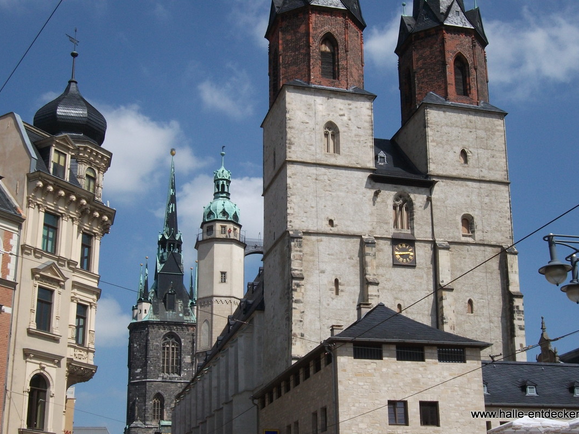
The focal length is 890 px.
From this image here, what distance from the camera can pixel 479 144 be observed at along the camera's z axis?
4738 cm

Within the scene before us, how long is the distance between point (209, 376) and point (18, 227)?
38272 millimetres

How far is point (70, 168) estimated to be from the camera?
2915 cm

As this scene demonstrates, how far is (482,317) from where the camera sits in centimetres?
4395

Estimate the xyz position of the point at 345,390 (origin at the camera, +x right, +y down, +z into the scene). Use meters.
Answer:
(1.92, 5.96, 30.49)

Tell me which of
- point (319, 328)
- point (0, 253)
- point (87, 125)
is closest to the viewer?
point (0, 253)

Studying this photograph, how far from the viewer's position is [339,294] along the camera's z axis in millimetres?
42721

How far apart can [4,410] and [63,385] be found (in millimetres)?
2399

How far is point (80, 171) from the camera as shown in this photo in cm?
2942

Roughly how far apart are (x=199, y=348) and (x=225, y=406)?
2630 centimetres

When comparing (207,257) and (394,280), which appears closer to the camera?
(394,280)

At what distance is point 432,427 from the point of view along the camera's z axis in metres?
30.8

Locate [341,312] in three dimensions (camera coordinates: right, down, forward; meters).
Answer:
(2.46, 4.58, 42.41)

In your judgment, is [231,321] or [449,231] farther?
[231,321]

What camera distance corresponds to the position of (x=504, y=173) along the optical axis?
154 feet

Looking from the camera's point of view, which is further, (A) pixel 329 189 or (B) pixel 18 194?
(A) pixel 329 189

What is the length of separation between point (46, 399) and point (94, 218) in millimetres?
6029

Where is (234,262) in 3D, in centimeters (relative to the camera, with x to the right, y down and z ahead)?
(-491, 407, 7875)

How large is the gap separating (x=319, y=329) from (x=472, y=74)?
17.3 metres

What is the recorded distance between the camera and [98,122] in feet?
103

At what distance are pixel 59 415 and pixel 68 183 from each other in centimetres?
696

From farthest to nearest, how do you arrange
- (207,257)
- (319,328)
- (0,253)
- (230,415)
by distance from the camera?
(207,257) > (230,415) > (319,328) > (0,253)

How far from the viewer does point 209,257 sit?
259 feet
